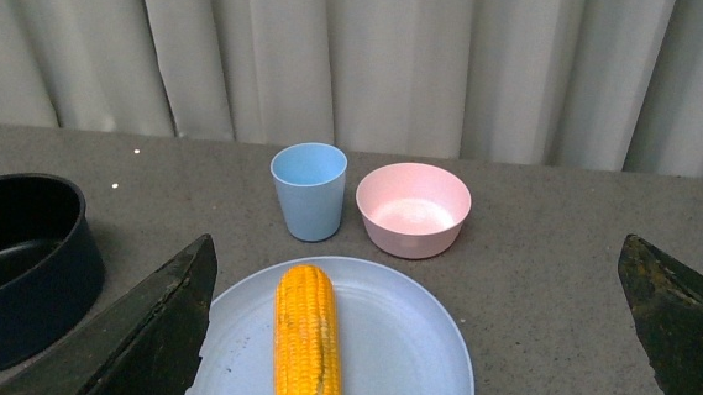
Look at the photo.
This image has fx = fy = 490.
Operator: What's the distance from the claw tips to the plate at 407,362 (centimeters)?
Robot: approximately 32.9 centimeters
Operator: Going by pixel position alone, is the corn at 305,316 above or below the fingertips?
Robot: below
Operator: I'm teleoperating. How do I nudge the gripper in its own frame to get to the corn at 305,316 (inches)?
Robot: 2.2 inches left, 9.2 inches down, 6.9 inches forward
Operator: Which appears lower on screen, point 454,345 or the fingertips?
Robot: point 454,345
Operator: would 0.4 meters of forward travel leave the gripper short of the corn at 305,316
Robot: no
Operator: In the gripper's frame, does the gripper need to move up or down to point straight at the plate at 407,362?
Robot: down
